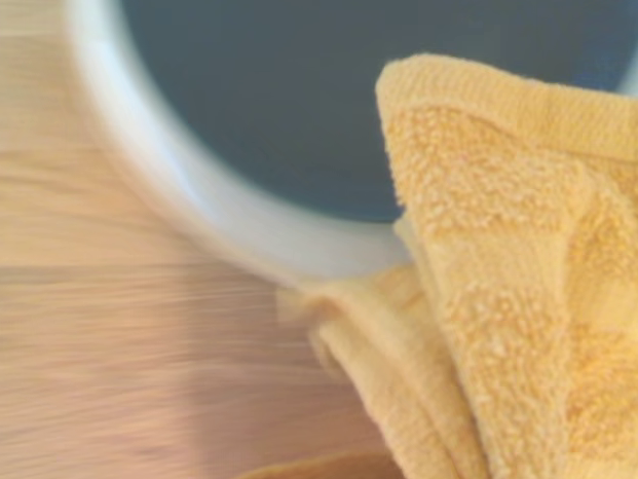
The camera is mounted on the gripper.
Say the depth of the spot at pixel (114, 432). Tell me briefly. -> Roughly 24.7 cm from the viewpoint.
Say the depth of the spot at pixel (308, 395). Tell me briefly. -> Roughly 24.6 cm from the viewpoint.
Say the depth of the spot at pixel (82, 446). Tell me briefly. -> Roughly 24.7 cm from the viewpoint.
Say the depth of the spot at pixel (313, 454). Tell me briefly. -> Roughly 24.4 cm from the viewpoint.
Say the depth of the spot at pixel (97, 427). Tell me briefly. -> Roughly 24.8 cm from the viewpoint.
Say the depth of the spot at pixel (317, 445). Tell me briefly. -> Roughly 24.4 cm from the viewpoint.
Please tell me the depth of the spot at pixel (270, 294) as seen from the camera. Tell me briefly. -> 24.9 cm from the camera.
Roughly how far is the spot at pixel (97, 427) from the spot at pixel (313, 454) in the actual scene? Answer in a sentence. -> My estimate is 8.7 cm.
